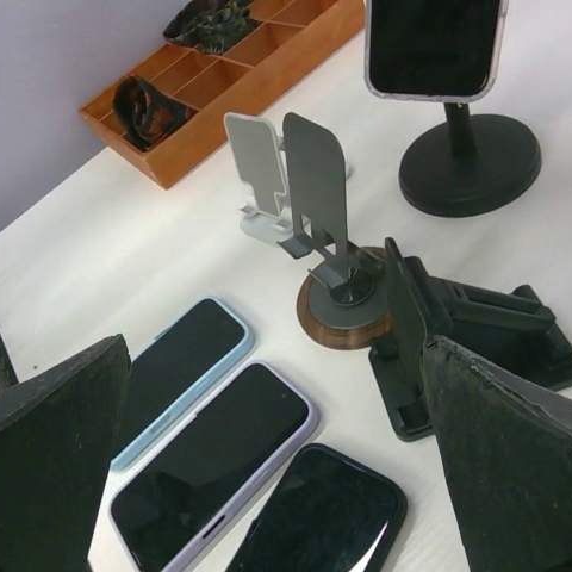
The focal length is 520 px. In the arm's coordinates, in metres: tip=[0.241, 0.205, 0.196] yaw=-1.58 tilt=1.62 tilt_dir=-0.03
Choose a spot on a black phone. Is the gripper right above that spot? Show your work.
Black phone: at (431, 36)
Going straight down, the gripper lands at: (405, 530)
Gap right in the picture ≈ 0.081 m
Gap up in the picture ≈ 0.207 m
Picture right, in the arm's axes = (cos(yaw), sin(yaw)) = (cos(-1.58), sin(-1.58)) = (-0.009, -1.000)
Picture up, in the arm's axes = (-sin(yaw), cos(yaw)) = (1.000, -0.009)
Move = gap right × picture right + gap up × picture up = 0.081 × (-0.009, -1.000) + 0.207 × (1.000, -0.009) = (0.206, -0.083) m
New position = tip + move = (0.241, 0.205) + (0.206, -0.083) = (0.447, 0.122) m
Length of the move = √(0.206² + (-0.083)²) = 0.222 m
Lined up (within 0.02 m)? 0.222 ≥ 0.02, so no
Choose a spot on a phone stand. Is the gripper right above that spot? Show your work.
Phone stand: at (340, 300)
Going straight down, the gripper lands at: (405, 530)
Gap right in the picture ≈ -0.020 m
Gap up in the picture ≈ 0.161 m
Picture right, in the arm's axes = (cos(yaw), sin(yaw)) = (cos(-1.58), sin(-1.58)) = (-0.009, -1.000)
Picture up, in the arm's axes = (-sin(yaw), cos(yaw)) = (1.000, -0.009)
Move = gap right × picture right + gap up × picture up = -0.020 × (-0.009, -1.000) + 0.161 × (1.000, -0.009) = (0.161, 0.019) m
New position = tip + move = (0.241, 0.205) + (0.161, 0.019) = (0.402, 0.224) m
Length of the move = √(0.161² + 0.019²) = 0.162 m
Lined up (within 0.02 m)? 0.162 ≥ 0.02, so no
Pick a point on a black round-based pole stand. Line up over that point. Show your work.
Black round-based pole stand: at (470, 167)
Going straight down, the gripper lands at: (405, 530)
Gap right in the picture ≈ 0.098 m
Gap up in the picture ≈ 0.260 m
Picture right, in the arm's axes = (cos(yaw), sin(yaw)) = (cos(-1.58), sin(-1.58)) = (-0.009, -1.000)
Picture up, in the arm's axes = (-sin(yaw), cos(yaw)) = (1.000, -0.009)
Move = gap right × picture right + gap up × picture up = 0.098 × (-0.009, -1.000) + 0.260 × (1.000, -0.009) = (0.259, -0.100) m
New position = tip + move = (0.241, 0.205) + (0.259, -0.100) = (0.500, 0.105) m
Length of the move = √(0.259² + (-0.100)²) = 0.278 m
Lined up to begin with (within 0.02 m)? 0.278 ≥ 0.02, so no
